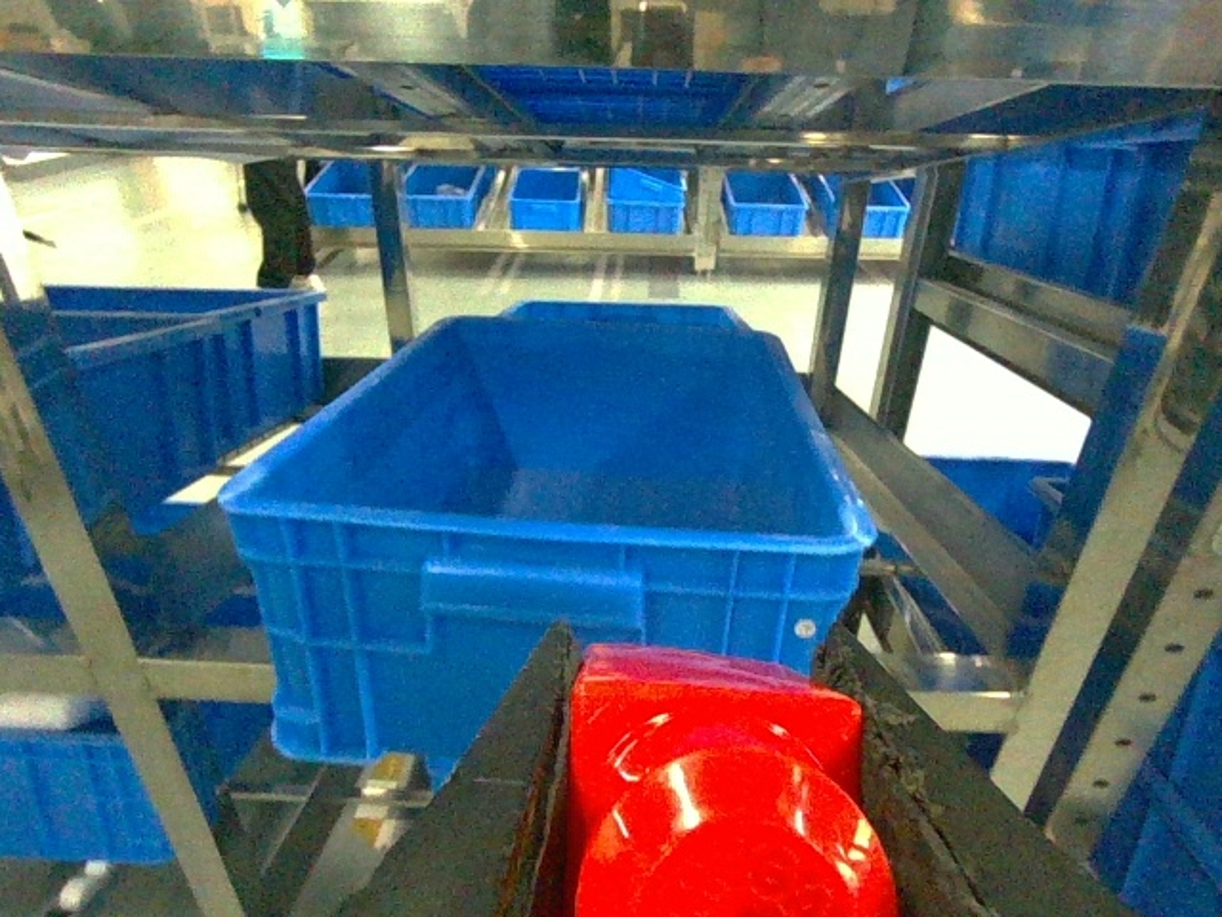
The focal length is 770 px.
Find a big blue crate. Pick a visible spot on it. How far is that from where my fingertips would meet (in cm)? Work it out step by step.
Where the fingertips would meet: pixel (687, 651), depth ~ 10.1 cm
Big blue crate: pixel (642, 497), depth ~ 75.4 cm
Ahead = object depth - fingertip depth = 75.4 - 10.1 = 65.3 cm
Right of the fingertips ~ 1.3 cm
Down from the fingertips ~ -0.3 cm
Total distance = sqrt(ahead**2 + right**2 + down**2) = sqrt(65.3**2 + 1.3**2 + (-0.3)**2) = 65.3 cm
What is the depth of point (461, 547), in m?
0.35
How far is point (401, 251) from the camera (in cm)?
111.8
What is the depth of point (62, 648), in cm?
54.0
